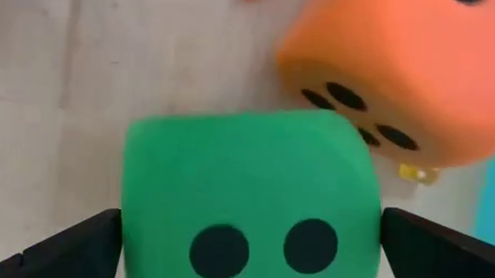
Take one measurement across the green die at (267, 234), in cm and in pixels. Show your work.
Real size ≈ 6.9 cm
Edge pixels: (124, 234), (378, 234)
Size in the image = 378 - 124 = 254 px
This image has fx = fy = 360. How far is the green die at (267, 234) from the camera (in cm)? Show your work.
Depth = focal length * real size / size in the image = 360 * 6.9 / 254 = 9.8 cm
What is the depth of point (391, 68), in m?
0.100
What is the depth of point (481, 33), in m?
0.102
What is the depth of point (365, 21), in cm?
10.1
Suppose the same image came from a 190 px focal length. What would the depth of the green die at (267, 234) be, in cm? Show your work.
Depth = focal length * real size / size in the image = 190 * 6.9 / 254 = 5.2 cm
